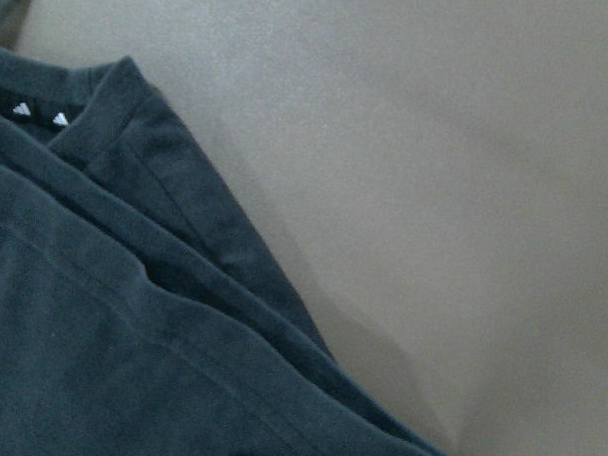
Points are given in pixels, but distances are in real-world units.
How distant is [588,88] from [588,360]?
0.280 feet

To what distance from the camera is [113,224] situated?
0.519 ft

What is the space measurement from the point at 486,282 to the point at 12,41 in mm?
199

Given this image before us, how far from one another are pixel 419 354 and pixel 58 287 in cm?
12.6

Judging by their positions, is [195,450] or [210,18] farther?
[210,18]

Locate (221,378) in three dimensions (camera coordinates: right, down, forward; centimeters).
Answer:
(-2.6, 4.8, 14.8)

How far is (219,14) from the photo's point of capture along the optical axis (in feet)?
0.552

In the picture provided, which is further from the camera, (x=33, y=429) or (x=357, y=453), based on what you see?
(x=33, y=429)

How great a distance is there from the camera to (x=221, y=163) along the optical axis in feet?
0.541

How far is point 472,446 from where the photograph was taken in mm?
144

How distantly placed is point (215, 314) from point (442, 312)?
2.87 inches

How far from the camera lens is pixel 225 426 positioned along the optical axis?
0.146 meters

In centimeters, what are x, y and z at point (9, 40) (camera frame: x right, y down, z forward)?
(-11.6, -7.4, 18.3)

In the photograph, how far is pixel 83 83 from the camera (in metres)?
0.167

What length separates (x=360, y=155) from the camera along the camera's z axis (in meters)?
0.156

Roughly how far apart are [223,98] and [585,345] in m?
0.144

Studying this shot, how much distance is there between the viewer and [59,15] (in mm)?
180

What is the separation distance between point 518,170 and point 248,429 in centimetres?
11.8

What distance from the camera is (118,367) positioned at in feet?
0.514

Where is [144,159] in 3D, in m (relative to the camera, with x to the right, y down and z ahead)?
(-0.054, -0.023, 0.157)

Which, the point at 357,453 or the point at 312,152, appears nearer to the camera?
the point at 357,453
